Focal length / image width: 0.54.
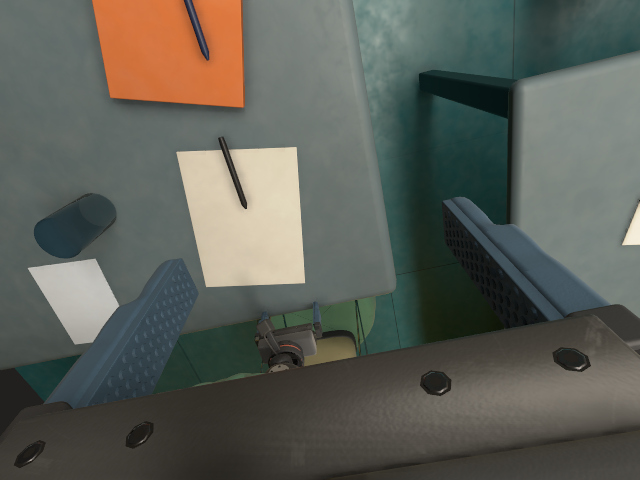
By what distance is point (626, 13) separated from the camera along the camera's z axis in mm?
1181

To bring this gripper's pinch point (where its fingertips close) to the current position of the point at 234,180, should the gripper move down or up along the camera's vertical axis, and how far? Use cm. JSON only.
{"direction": "up", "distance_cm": 11.5}

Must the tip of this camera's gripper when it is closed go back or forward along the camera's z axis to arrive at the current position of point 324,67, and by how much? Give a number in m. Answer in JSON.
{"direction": "forward", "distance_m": 0.437}

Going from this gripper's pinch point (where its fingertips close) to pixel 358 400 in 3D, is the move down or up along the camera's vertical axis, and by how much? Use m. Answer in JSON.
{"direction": "down", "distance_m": 0.021}

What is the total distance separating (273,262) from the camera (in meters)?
0.758

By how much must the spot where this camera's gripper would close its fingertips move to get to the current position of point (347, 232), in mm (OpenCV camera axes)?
(60, -20, 580)

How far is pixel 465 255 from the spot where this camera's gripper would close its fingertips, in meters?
0.061

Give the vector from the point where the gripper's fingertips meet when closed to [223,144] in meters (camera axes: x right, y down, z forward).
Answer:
(-0.169, -0.174, 0.477)

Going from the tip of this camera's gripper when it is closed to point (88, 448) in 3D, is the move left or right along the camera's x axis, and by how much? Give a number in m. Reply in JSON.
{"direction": "left", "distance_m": 0.036}

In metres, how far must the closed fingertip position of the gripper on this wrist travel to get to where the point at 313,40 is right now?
0.530

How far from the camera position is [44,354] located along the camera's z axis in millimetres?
870

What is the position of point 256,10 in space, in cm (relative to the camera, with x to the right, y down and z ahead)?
(-9.9, -35.7, 55.0)

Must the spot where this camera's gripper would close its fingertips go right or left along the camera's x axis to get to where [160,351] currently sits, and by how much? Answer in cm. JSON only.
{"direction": "left", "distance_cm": 5.2}

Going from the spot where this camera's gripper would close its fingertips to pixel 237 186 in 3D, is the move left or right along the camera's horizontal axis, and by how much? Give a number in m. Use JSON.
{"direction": "left", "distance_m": 0.152}

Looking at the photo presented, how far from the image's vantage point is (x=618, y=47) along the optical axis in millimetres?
1228

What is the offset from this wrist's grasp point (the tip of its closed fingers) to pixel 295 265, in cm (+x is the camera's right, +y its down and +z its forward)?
(-5.0, 5.1, 61.0)

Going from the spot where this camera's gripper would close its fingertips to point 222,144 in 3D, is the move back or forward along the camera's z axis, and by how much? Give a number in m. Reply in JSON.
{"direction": "forward", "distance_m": 0.477}

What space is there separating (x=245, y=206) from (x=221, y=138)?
13.3cm
